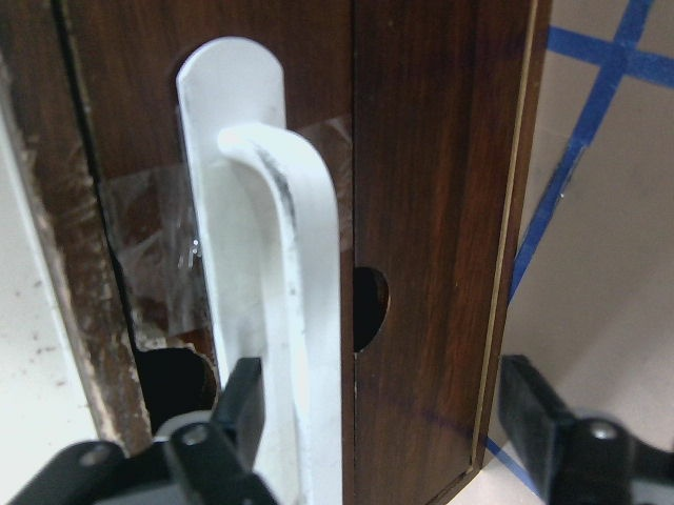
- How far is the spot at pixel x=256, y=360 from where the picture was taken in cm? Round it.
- Approximately 14 centimetres
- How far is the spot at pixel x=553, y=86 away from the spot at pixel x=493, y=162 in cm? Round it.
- Approximately 4 centimetres
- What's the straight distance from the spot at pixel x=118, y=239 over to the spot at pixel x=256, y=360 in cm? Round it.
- Approximately 5 centimetres
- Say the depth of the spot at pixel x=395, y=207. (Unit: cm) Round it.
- Approximately 18 centimetres
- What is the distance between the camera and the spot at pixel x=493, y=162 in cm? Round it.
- Approximately 22 centimetres
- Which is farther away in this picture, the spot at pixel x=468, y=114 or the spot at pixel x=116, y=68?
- The spot at pixel x=468, y=114
